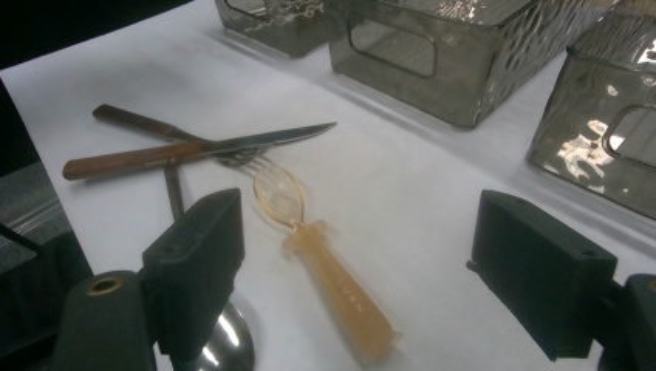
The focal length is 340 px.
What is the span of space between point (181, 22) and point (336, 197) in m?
0.38

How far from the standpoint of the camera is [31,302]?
0.863ft

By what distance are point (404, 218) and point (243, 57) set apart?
26.3cm

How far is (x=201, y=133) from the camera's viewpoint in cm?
28.1

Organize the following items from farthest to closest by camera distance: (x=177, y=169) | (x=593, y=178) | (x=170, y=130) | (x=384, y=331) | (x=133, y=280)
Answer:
(x=170, y=130), (x=177, y=169), (x=593, y=178), (x=384, y=331), (x=133, y=280)

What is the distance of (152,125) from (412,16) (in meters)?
0.22

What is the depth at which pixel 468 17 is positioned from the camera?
36.2 centimetres

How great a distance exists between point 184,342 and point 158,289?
1.3cm

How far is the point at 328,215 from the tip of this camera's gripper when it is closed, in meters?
0.10

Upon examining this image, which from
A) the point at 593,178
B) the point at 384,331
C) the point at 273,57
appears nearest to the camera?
the point at 384,331

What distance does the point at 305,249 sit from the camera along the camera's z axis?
0.617ft

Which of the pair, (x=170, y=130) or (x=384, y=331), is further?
(x=170, y=130)

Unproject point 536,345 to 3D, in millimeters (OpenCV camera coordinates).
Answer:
(94, 72, 150)

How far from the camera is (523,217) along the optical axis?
0.08 m

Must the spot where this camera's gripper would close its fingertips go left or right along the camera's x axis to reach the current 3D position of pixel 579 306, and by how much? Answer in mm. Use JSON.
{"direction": "right", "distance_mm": 41}

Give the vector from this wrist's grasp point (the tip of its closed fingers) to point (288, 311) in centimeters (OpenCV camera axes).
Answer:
(-2.9, 5.8, 6.0)

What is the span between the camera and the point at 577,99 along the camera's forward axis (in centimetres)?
17.2

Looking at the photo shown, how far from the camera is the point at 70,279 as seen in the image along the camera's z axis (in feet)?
0.89

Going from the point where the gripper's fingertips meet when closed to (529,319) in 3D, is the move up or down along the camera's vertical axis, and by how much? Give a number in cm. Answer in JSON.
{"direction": "down", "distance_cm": 2.5}

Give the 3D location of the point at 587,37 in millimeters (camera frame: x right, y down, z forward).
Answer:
(138, -79, 178)

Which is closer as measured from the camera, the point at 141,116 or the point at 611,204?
the point at 611,204

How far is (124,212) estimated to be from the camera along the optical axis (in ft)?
0.76

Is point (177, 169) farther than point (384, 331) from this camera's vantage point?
Yes

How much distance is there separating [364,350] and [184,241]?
0.11 meters

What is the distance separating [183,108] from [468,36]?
0.24 m

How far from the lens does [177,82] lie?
343 mm

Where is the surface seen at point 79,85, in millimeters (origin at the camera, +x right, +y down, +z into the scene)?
(-269, -108, 362)
